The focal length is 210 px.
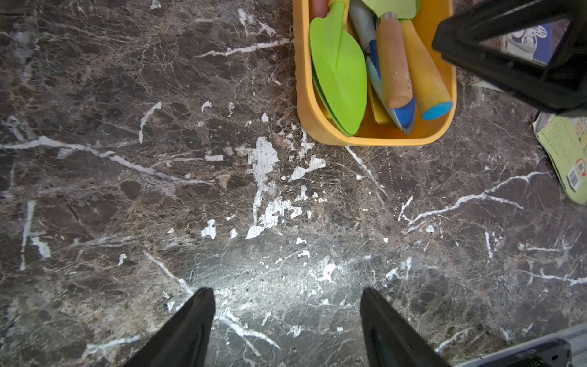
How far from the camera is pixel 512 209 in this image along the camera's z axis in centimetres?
32.7

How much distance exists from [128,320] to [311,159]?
231 mm

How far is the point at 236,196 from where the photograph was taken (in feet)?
0.71

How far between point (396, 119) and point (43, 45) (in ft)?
1.07

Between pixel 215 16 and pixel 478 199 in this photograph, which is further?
pixel 478 199

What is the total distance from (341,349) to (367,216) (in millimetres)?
152

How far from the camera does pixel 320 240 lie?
0.24 m

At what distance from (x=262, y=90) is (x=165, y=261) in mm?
191

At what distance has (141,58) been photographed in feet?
0.64

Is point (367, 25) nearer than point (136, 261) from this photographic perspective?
No

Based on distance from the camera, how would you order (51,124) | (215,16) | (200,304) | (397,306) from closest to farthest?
1. (200,304)
2. (51,124)
3. (215,16)
4. (397,306)

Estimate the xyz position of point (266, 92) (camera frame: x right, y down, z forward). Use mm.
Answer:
(-24, -93, 227)

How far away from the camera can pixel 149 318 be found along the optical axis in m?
0.19

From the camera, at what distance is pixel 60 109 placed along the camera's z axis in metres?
0.18

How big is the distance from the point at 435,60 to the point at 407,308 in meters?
0.28

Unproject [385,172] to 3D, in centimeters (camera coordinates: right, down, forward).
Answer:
(12.6, -1.3, 26.5)

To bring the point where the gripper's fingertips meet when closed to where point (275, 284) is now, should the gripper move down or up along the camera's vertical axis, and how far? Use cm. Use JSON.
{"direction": "down", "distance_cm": 5.4}

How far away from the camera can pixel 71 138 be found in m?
0.18

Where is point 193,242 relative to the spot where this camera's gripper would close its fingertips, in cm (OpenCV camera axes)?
(-9.3, 0.6, 11.0)

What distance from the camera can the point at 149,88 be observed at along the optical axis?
0.20 m

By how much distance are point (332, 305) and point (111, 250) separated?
0.23 m

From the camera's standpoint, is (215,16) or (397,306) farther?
(397,306)

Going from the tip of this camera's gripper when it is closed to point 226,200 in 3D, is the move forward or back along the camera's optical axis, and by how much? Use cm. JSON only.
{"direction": "forward", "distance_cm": 11.8}

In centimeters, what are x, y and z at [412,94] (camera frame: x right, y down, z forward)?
(12.6, -8.3, 20.6)

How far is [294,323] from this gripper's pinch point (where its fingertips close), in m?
0.17

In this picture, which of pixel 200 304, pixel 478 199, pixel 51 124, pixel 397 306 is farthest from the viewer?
pixel 478 199

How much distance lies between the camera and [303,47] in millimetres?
173
